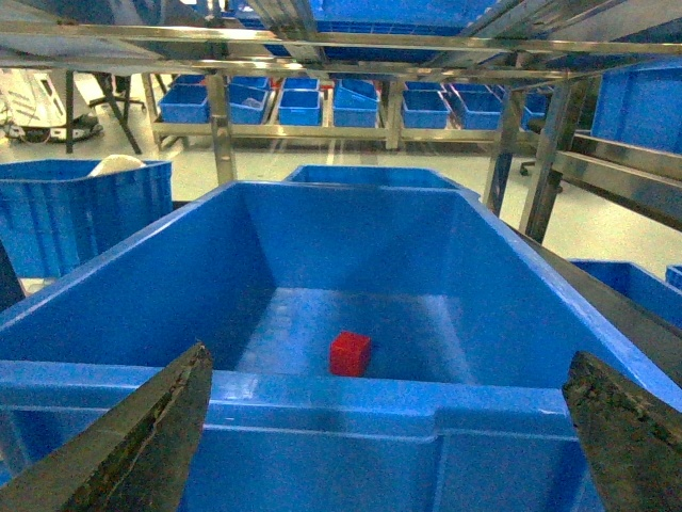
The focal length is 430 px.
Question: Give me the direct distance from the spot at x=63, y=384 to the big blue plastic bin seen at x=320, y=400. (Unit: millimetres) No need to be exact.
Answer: ~113mm

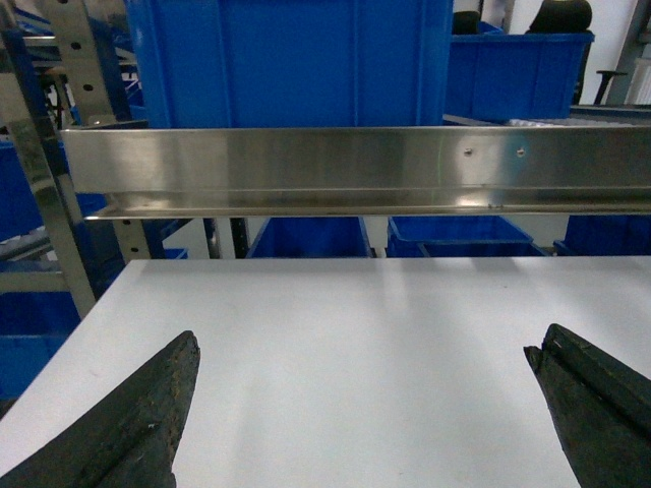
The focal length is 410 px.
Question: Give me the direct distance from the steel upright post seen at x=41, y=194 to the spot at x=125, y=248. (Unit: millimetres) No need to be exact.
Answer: ~134mm

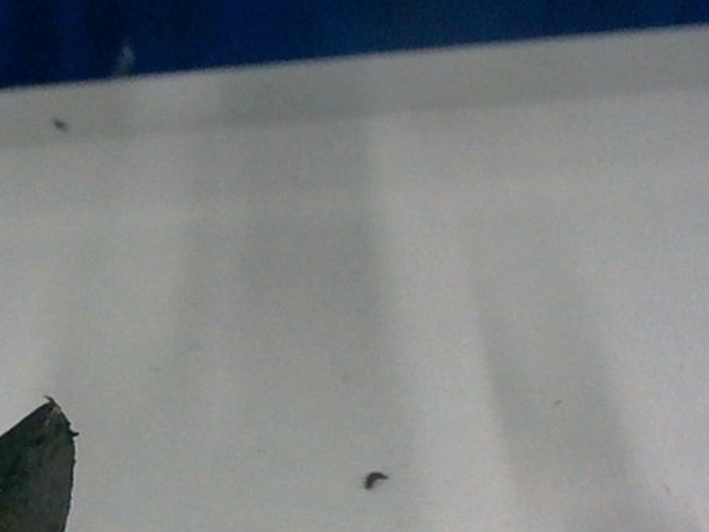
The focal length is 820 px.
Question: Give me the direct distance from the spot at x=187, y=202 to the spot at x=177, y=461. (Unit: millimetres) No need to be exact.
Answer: ~105mm

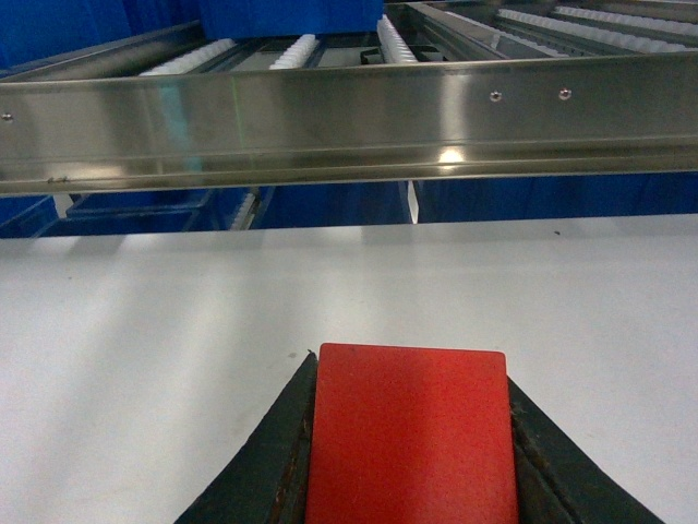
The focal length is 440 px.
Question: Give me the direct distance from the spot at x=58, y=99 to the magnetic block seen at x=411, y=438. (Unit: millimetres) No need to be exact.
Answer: ~425mm

